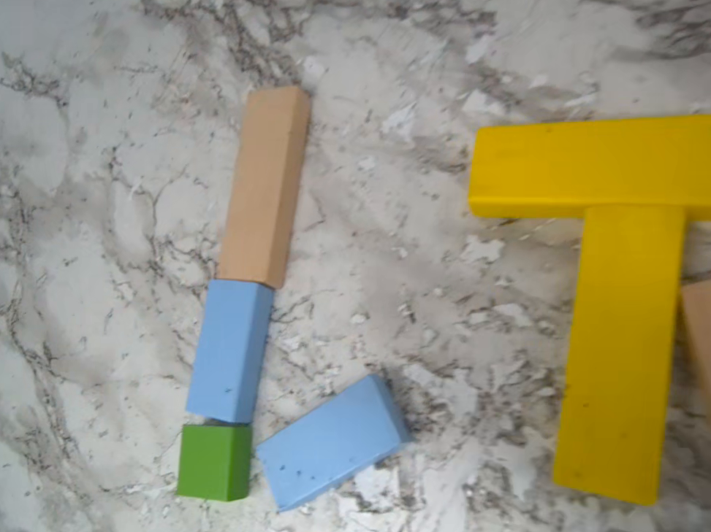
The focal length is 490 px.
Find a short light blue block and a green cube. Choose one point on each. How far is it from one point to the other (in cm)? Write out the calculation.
Short light blue block: pixel (228, 362), depth ≈ 22.5 cm
Green cube: pixel (213, 474), depth ≈ 21.9 cm
Gap in the image plane ≈ 4.7 cm
Depth gap = 22.5 - 21.9 = 0.6 cm
Distance = sqrt(gap in the image plane^2 + depth gap^2) = sqrt(4.7^2 + 0.6^2) = 4.7 cm
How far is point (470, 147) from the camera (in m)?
0.21
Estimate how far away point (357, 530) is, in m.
0.20
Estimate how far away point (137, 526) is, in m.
0.25
